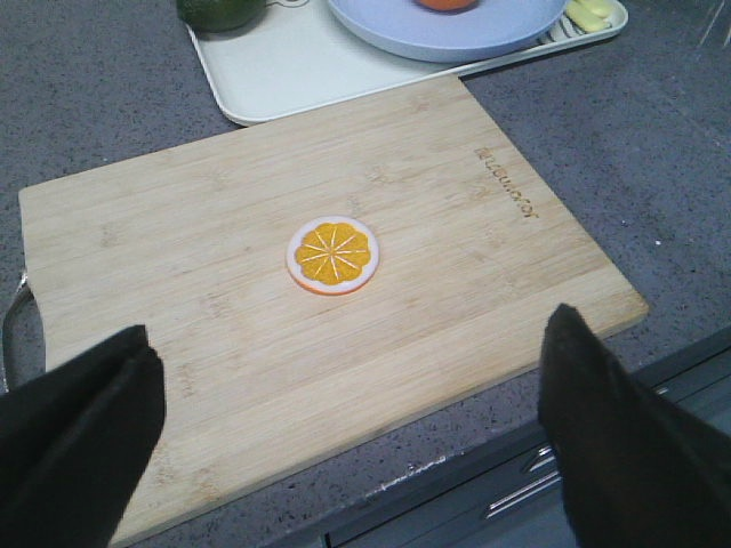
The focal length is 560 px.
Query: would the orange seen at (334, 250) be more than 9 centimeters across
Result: no
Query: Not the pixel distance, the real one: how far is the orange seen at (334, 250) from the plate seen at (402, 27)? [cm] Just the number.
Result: 26.5
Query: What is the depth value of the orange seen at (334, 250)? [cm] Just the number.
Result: 34.1
